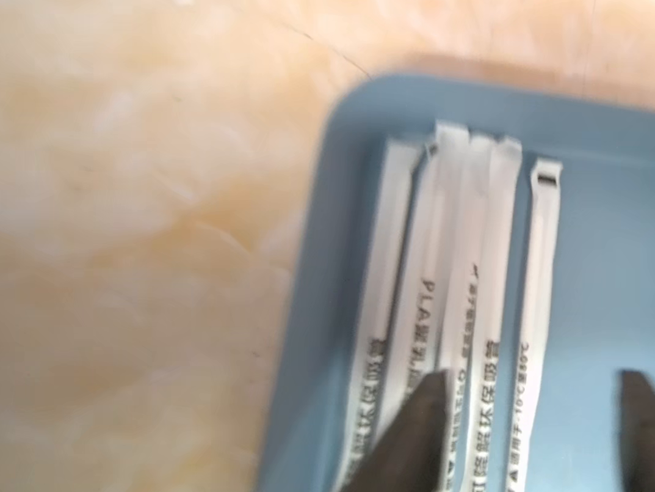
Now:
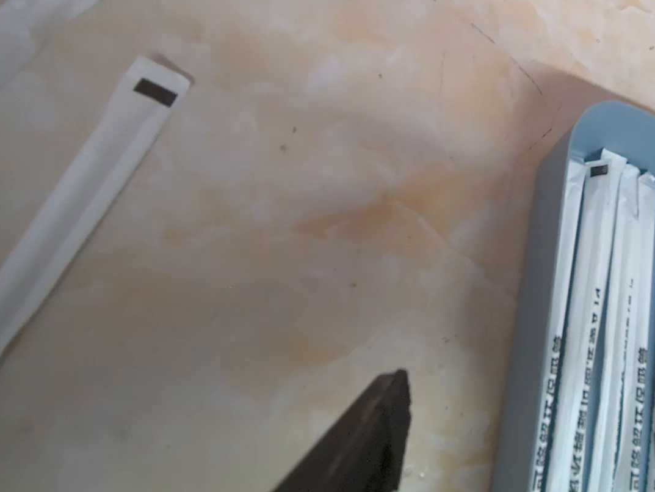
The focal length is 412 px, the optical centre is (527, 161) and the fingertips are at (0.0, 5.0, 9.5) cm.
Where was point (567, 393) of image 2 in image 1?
[388, 399]
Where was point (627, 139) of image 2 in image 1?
[461, 110]
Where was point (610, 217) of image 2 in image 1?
[448, 200]
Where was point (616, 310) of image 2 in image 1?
[454, 302]
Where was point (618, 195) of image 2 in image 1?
[461, 173]
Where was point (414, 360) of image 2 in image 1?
[220, 378]
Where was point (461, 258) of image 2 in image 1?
[271, 268]
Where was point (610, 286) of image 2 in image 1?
[449, 277]
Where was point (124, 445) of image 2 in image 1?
out of view
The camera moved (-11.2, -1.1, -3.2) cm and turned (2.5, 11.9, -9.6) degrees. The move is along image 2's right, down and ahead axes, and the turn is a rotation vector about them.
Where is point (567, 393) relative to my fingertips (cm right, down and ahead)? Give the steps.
Match in image 1: (388, 399)
Lens distortion: small
With the camera's turn undone = (388, 399) rotated by (-2.5, -11.9, 9.6) degrees = (232, 414)
Shift in x = 232 - 567 = -335 px
Pixels from centre = 232 - 527 = -295 px
Depth = (focal length * move right - pixels from centre * move ahead) / shift = (412 * (-11.2) - (-295) * (-3.2)) / (-335) = (-4614.4 - 944) / (-335) = -5558.4 / (-335) = 16.6 cm
Right of the camera ~ 1.6 cm
Down from the camera ~ 8.8 cm
From the fingertips = (right, down, depth) - fingertips = (1.6, 8.8, 16.6) - (0.0, 5.0, 9.5) = (1.6, 3.8, 7.1) cm
Between the fingers? no
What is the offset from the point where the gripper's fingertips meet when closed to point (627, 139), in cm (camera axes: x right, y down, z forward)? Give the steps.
Match in image 1: (461, 110)
Lens distortion: small
With the camera's turn undone = (461, 110) rotated by (-2.5, -11.9, 9.6) degrees = (379, 108)
Shift in x = 379 - 627 = -248 px
Pixels from centre = 379 - 527 = -148 px
Depth = (focal length * move right - pixels from centre * move ahead) / shift = (412 * (-11.2) - (-148) * (-3.2)) / (-248) = (-4614.4 - 473.6) / (-248) = -5088 / (-248) = 20.5 cm
Right of the camera = (x - centre x) * depth / focal length = (627 - 527) * 20.5 / 412 = 5.0 cm
Down from the camera = (y - centre y) * depth / focal length = (139 - 161) * 20.5 / 412 = -1.1 cm
From the fingertips = (right, down, depth) - fingertips = (5.0, -1.1, 20.5) - (0.0, 5.0, 9.5) = (5.0, -6.1, 11.0) cm
Between the fingers? no
